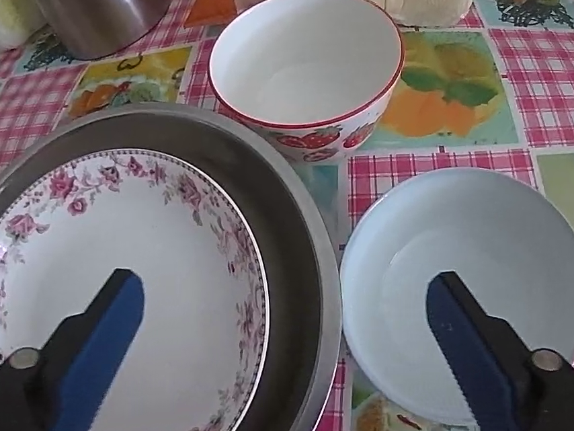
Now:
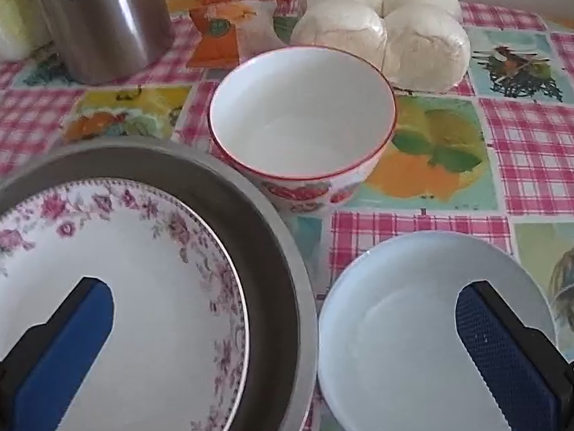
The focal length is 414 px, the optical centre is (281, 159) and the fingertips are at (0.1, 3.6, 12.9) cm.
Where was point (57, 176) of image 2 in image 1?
[62, 155]
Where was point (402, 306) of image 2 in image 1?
[428, 250]
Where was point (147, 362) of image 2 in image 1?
[172, 332]
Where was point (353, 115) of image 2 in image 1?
[358, 56]
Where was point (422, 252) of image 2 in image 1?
[444, 191]
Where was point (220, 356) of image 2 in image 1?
[243, 318]
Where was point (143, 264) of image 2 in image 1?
[158, 232]
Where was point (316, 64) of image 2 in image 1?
[315, 7]
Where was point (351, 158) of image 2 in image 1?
[360, 100]
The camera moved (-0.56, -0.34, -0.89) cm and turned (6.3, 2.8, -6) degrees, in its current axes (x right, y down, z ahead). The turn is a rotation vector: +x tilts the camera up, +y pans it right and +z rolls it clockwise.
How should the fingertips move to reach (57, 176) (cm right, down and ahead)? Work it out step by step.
Same point in image 1: (62, 155)
Lens distortion: too large to triangulate
Depth ~ 23.1 cm
Right of the camera ~ -13.9 cm
Down from the camera ~ 1.1 cm
From the fingertips = (right, down, depth) - fingertips = (-13.9, 1.1, 23.1) - (0.1, 3.6, 12.9) = (-14.0, -2.5, 10.2) cm
Between the fingers? no
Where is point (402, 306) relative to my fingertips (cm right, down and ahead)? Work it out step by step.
Same point in image 1: (428, 250)
Lens distortion: too large to triangulate
Depth ~ 19.5 cm
Right of the camera ~ 6.2 cm
Down from the camera ~ 7.5 cm
From the fingertips = (right, down, depth) - fingertips = (6.2, 7.5, 19.5) - (0.1, 3.6, 12.9) = (6.1, 3.9, 6.6) cm
Between the fingers? no
